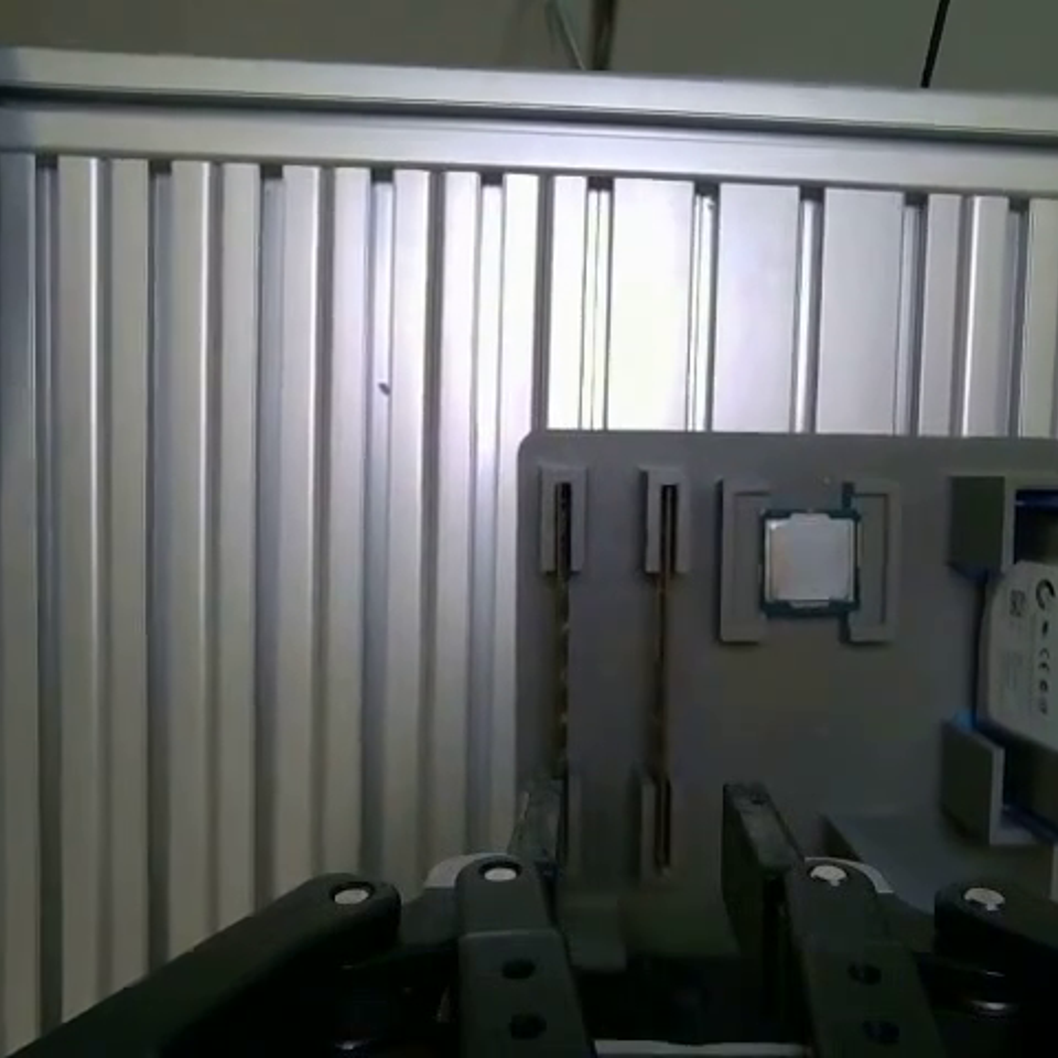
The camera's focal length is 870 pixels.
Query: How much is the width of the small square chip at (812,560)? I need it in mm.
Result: 33 mm
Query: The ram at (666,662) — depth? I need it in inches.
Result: 12.5 in
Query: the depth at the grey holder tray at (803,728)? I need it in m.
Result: 0.324 m
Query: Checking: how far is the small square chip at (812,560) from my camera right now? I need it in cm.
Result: 30.9 cm
